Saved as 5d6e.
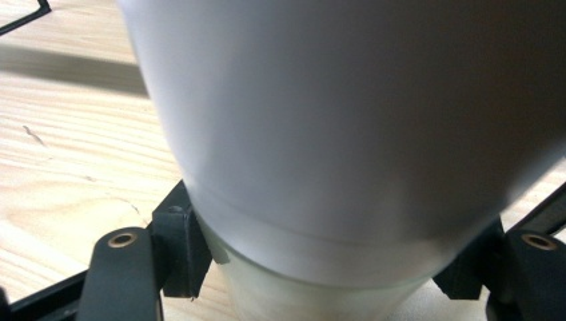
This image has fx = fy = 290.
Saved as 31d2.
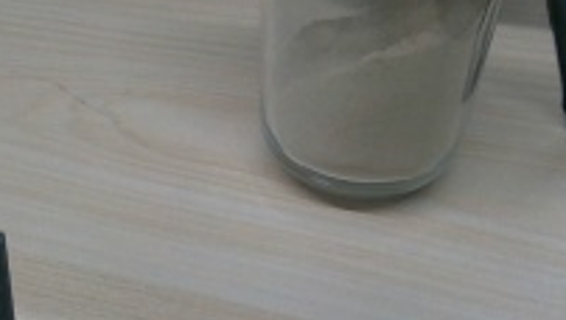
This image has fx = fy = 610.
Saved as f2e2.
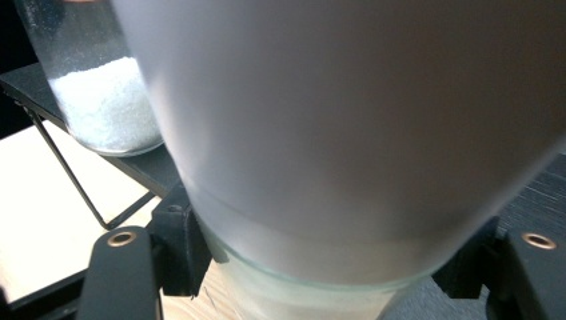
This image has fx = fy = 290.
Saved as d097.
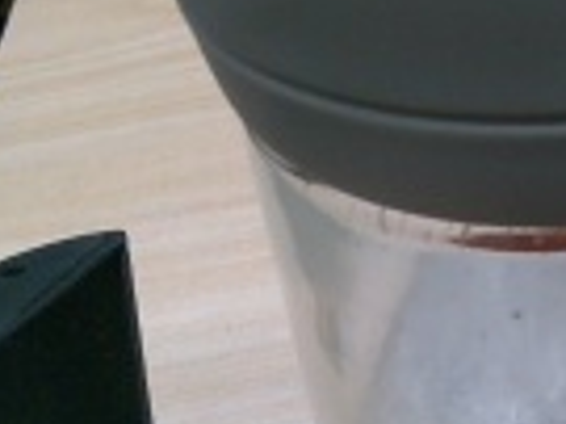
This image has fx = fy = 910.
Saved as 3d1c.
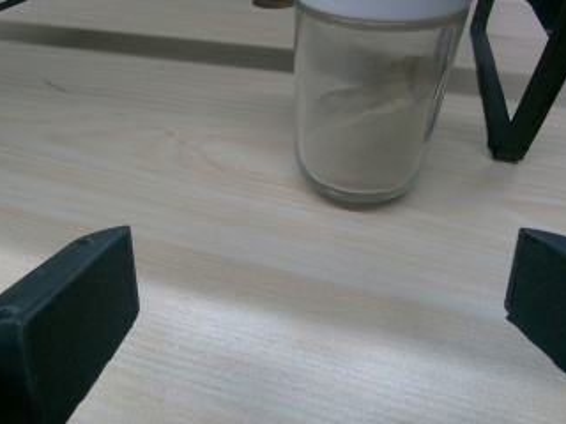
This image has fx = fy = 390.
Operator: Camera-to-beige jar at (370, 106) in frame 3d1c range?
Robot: 20.3 cm
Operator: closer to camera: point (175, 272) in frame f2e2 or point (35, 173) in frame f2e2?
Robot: point (175, 272) in frame f2e2
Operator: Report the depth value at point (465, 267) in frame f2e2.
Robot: 7.2 cm
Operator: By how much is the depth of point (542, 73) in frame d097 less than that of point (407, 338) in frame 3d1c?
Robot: 10.8 cm
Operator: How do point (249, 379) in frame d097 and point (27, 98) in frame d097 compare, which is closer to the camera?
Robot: point (249, 379) in frame d097
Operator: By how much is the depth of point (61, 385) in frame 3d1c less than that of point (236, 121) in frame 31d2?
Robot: 22.4 cm
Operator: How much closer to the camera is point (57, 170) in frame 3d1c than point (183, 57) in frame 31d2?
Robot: 5.6 cm
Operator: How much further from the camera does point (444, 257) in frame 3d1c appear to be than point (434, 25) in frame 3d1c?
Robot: 4.1 cm
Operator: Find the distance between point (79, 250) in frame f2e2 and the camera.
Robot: 35.5 cm
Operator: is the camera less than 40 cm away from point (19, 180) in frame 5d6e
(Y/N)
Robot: Y
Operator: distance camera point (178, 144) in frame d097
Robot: 32.7 cm
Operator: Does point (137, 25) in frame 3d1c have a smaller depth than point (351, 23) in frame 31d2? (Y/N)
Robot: N
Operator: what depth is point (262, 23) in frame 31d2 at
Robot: 23.5 cm
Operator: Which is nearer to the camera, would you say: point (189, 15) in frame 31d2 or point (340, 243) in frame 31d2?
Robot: point (340, 243) in frame 31d2
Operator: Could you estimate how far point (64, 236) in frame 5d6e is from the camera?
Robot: 16.2 cm
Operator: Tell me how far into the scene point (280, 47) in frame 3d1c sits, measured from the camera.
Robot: 42.3 cm
